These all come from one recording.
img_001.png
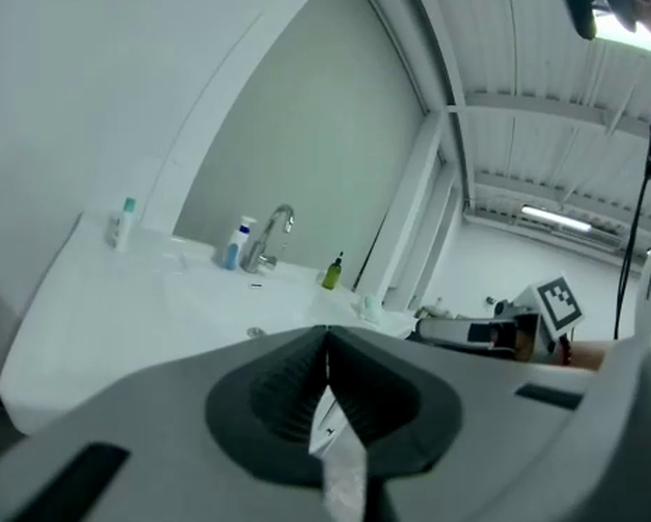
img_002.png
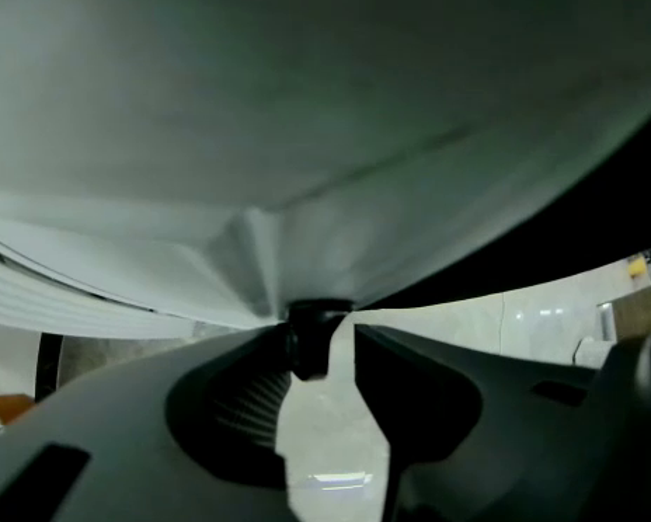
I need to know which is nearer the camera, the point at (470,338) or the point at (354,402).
point at (354,402)
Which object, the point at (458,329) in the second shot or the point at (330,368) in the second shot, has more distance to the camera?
point at (458,329) in the second shot
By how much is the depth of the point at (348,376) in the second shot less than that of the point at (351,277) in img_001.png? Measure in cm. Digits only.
122.5
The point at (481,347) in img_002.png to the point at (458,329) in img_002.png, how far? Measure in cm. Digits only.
14.0
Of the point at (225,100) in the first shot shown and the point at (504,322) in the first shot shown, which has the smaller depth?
point at (504,322) in the first shot shown
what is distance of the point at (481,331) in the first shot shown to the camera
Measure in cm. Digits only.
18.5
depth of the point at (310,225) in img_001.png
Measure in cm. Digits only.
119.3
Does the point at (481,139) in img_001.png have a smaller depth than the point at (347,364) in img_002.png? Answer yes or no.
No.
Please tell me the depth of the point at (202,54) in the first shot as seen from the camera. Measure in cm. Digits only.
35.7
